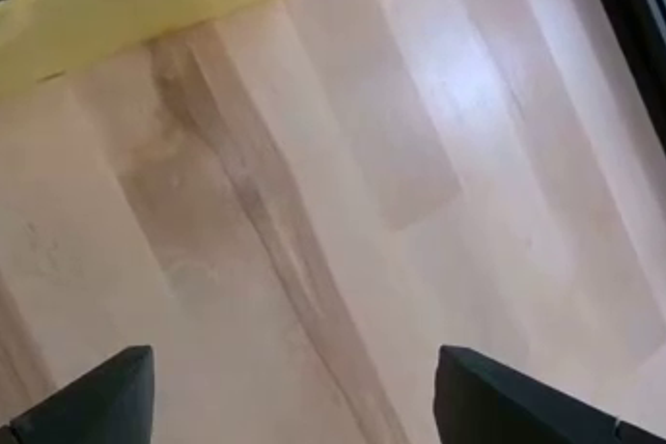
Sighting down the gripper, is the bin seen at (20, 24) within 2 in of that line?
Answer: No
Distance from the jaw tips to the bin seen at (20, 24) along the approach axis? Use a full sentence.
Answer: The forward offset of the bin seen at (20, 24) from the gripper's fingertips along the gripper's pointing direction is 4.8 cm.
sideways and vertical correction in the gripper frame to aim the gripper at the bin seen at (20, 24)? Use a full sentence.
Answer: The sideways and vertical offset from the gripper's axis to the bin seen at (20, 24) is 5.9 cm to the left and 5.9 cm up.
